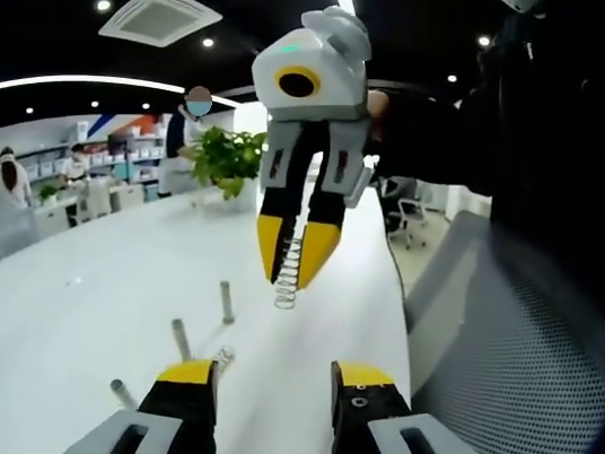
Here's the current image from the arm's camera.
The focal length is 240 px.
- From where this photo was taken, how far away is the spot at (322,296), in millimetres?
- approx. 349 millimetres
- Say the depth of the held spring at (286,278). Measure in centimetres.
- approx. 17.2 centimetres
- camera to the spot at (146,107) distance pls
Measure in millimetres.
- approx. 3912 millimetres
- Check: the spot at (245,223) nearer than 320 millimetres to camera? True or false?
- false
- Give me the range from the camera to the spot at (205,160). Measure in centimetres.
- approx. 80.2 centimetres
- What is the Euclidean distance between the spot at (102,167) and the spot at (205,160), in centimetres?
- approx. 419.8 centimetres
